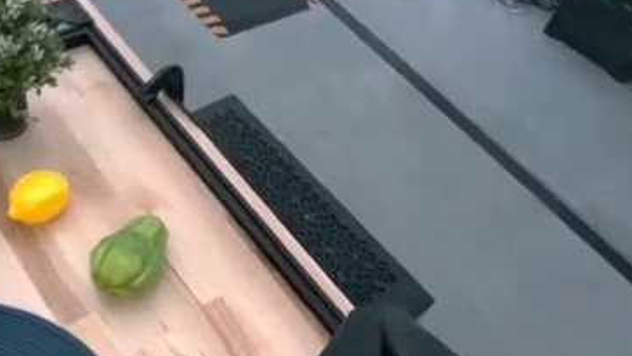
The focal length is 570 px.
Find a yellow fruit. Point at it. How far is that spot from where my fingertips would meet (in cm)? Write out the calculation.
Where the fingertips would meet: at (371, 334), depth ≈ 10.9 cm
Yellow fruit: at (37, 197), depth ≈ 60.5 cm
Ahead = object depth - fingertip depth = 60.5 - 10.9 = 49.6 cm
Right of the fingertips ≈ -31.1 cm
Down from the fingertips ≈ -6.2 cm
Total distance = √(ahead² + right² + down²) = √(49.6² + (-31.1)² + (-6.2)²) = 58.9 cm
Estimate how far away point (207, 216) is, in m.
0.684
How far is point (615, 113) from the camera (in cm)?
242.9
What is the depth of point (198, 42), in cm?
217.9
